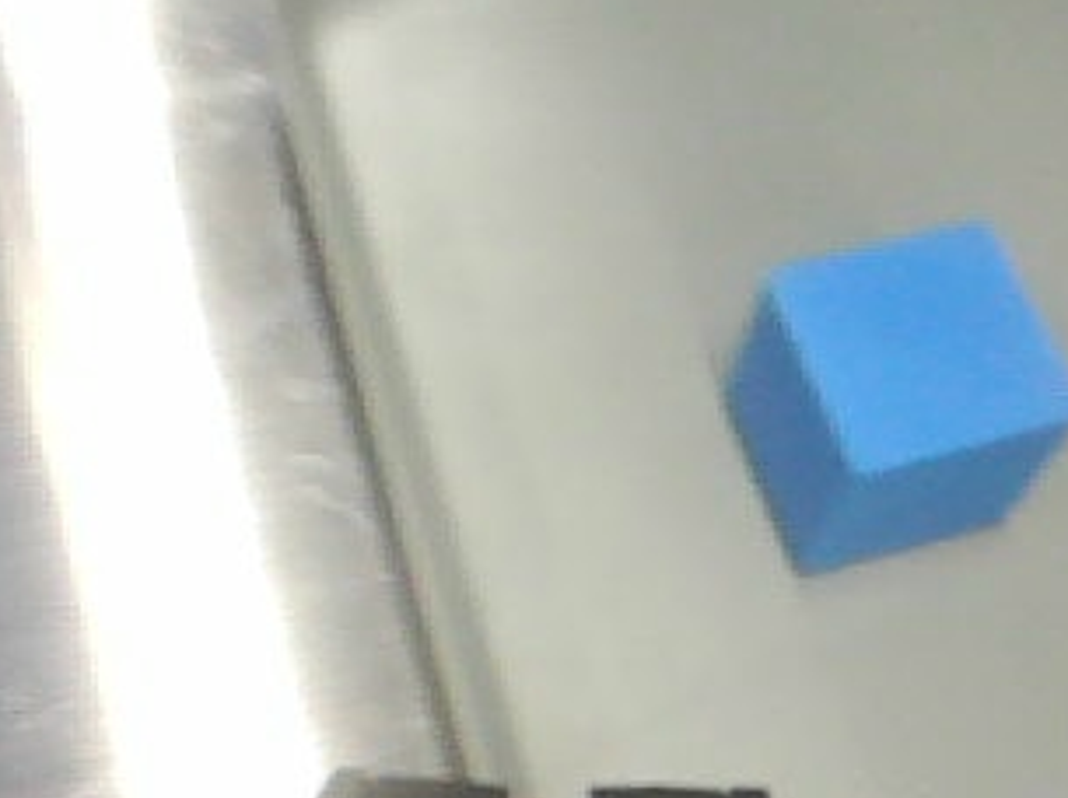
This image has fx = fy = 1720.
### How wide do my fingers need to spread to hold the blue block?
1.9 inches

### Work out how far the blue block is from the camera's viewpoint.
9.4 inches

